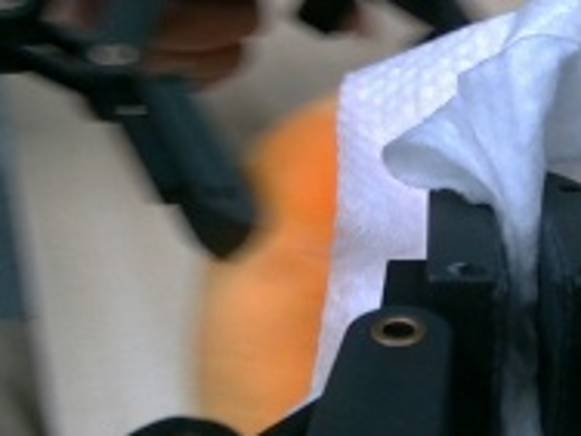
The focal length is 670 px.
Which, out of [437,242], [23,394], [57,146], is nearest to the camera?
[437,242]

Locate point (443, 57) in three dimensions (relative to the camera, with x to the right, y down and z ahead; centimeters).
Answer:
(2.6, -2.7, 10.9)

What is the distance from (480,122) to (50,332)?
0.205m

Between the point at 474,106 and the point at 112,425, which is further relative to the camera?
the point at 112,425

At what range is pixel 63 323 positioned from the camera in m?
0.257

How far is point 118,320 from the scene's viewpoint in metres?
0.252

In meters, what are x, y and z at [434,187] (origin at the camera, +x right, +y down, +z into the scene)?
(0.020, -0.004, 0.094)

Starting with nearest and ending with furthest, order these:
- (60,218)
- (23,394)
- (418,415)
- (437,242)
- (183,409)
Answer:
1. (418,415)
2. (437,242)
3. (183,409)
4. (60,218)
5. (23,394)

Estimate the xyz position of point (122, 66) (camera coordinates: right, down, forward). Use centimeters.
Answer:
(-3.4, -3.2, 14.7)

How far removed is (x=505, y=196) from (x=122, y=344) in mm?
185

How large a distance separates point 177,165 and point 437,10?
0.297ft

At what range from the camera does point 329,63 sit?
32.2 centimetres

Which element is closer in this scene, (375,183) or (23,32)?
(375,183)

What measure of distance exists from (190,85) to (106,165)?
167 mm

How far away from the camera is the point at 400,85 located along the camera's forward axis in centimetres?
11.2

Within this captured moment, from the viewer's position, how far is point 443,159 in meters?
0.090

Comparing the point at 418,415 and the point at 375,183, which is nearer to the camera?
the point at 418,415

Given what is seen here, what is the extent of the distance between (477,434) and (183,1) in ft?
0.526

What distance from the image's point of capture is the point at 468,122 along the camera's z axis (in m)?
0.089

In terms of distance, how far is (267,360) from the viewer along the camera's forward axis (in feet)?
0.366

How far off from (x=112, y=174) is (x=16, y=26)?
15.5 cm

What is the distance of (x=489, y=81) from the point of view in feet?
0.286

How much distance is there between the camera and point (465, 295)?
0.237ft
